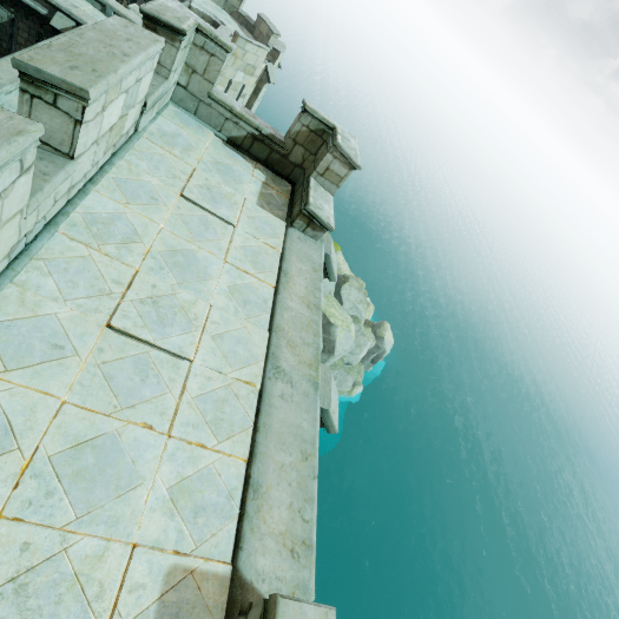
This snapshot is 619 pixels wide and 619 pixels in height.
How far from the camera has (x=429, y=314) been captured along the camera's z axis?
2981 inches

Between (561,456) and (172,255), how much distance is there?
9035 cm

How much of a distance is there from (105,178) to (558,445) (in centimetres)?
9217

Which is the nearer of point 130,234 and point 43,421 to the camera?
point 43,421

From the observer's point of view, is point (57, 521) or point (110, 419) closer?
point (57, 521)

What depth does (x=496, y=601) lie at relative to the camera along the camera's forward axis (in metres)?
46.3

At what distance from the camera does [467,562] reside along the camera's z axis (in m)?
46.8

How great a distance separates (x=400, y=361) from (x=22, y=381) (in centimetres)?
5273

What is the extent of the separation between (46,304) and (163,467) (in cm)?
184

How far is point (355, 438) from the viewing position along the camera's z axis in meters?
46.8

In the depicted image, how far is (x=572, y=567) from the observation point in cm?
5288

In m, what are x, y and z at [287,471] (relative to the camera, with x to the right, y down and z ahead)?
(-0.23, 1.67, 3.86)

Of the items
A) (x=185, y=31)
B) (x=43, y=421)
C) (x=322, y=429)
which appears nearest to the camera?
(x=43, y=421)

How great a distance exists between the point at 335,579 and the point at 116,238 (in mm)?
46332

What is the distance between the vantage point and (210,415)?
12.4 ft

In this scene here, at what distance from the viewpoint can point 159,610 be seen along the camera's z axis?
264cm

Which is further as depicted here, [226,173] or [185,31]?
[226,173]

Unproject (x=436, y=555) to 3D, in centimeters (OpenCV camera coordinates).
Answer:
(1542, 2991, 4586)

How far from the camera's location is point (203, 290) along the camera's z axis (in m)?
4.68

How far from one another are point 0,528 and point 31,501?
0.71 feet

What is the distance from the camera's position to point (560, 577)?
4995 cm

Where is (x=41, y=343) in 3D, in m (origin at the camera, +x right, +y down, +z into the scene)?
(-2.33, 0.30, 3.19)

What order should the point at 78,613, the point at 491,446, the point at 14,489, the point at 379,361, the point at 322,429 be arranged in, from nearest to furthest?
the point at 78,613
the point at 14,489
the point at 322,429
the point at 379,361
the point at 491,446
